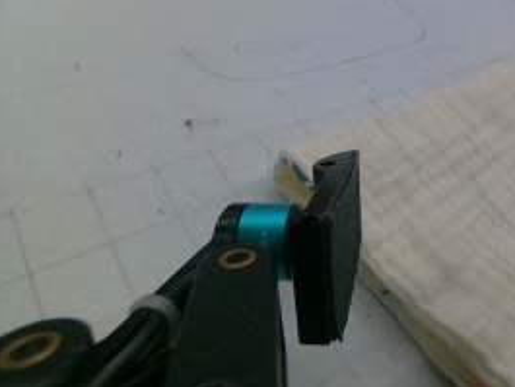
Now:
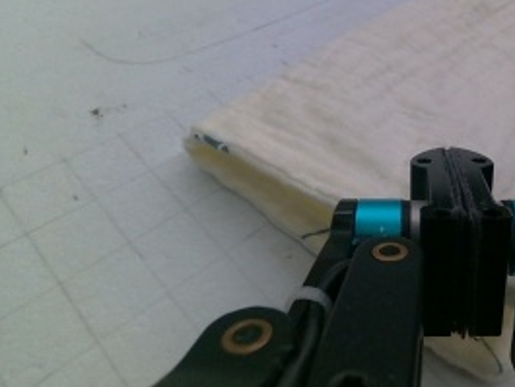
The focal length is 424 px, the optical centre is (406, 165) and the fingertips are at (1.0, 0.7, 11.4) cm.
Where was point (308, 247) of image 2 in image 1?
[387, 306]
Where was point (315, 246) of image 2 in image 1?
[395, 304]
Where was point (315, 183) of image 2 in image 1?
[398, 241]
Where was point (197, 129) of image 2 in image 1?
[287, 155]
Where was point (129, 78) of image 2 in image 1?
[222, 93]
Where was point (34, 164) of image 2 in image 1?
[125, 168]
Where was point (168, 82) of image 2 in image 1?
[258, 103]
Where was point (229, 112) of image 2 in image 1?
[319, 145]
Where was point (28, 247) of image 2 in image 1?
[110, 258]
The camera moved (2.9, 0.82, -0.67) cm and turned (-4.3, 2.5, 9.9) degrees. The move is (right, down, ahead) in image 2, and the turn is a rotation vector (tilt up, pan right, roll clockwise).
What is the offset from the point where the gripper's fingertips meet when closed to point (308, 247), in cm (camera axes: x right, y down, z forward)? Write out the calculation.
In image 1: (387, 306)
Lens distortion: small
With the camera's turn undone = (387, 306) rotated by (4.3, -2.5, -9.9) degrees = (390, 275)
Shift in x = 390 - 308 = 82 px
Pixels from centre = 390 - 406 = -16 px
Depth = (focal length × move right - pixels from centre × move ahead) / shift = (424 × 2.9 - (-16) × (-0.67)) / 82 = (1229.6 - 10.72) / 82 = 1218.88 / 82 = 14.9 cm
Right of the camera = (x - centre x) × depth / focal length = (308 - 406) × 14.9 / 424 = -3.4 cm
Down from the camera = (y - centre y) × depth / focal length = (247 - 165) × 14.9 / 424 = 2.9 cm
Offset = (right, down, depth) - fingertips = (-3.4, 2.9, 14.9) - (1.0, 0.7, 11.4) = (-4.4, 2.2, 3.5) cm
Between the fingers? no
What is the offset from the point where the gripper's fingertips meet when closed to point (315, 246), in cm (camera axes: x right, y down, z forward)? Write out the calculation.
In image 1: (395, 304)
Lens distortion: small
With the camera's turn undone = (395, 304) rotated by (4.3, -2.5, -9.9) degrees = (398, 271)
Shift in x = 398 - 315 = 83 px
Pixels from centre = 398 - 406 = -8 px
Depth = (focal length × move right - pixels from centre × move ahead) / shift = (424 × 2.9 - (-8) × (-0.67)) / 83 = (1229.6 - 5.36) / 83 = 1224.24 / 83 = 14.7 cm
Right of the camera = (x - centre x) × depth / focal length = (315 - 406) × 14.7 / 424 = -3.2 cm
Down from the camera = (y - centre y) × depth / focal length = (246 - 165) × 14.7 / 424 = 2.8 cm
Offset = (right, down, depth) - fingertips = (-3.2, 2.8, 14.7) - (1.0, 0.7, 11.4) = (-4.2, 2.1, 3.3) cm
Between the fingers? no
